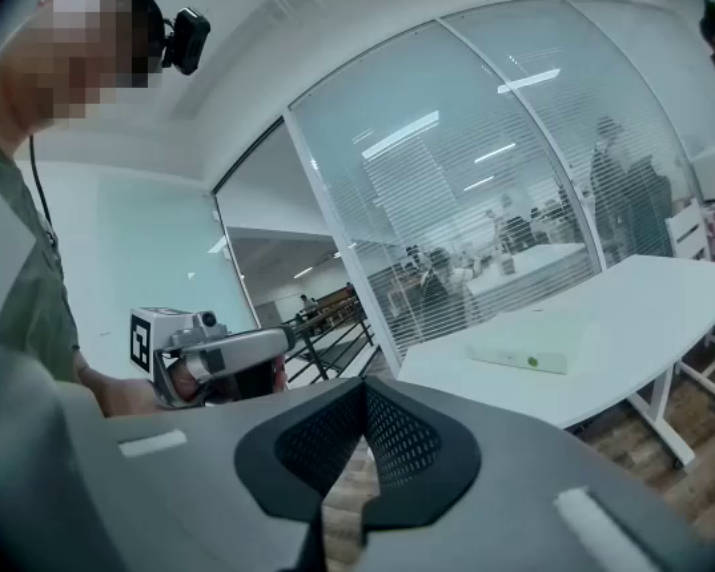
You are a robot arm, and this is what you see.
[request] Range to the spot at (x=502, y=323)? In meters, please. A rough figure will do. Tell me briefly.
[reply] The distance from the camera to the spot at (x=502, y=323) is 0.60 m.
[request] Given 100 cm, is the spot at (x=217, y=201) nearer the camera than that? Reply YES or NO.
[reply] NO
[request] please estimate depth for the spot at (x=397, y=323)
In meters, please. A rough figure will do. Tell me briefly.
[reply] Along the camera's viewing axis, the spot at (x=397, y=323) is 1.01 m out.
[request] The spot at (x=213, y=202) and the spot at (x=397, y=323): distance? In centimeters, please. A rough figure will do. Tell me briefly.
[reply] The real-world distance between the spot at (x=213, y=202) and the spot at (x=397, y=323) is approximately 180 cm.
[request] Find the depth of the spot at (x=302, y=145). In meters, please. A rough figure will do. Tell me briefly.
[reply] The spot at (x=302, y=145) lies at roughly 1.03 m from the camera.
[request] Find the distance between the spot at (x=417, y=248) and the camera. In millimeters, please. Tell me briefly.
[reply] In camera coordinates, the spot at (x=417, y=248) has a depth of 911 mm.
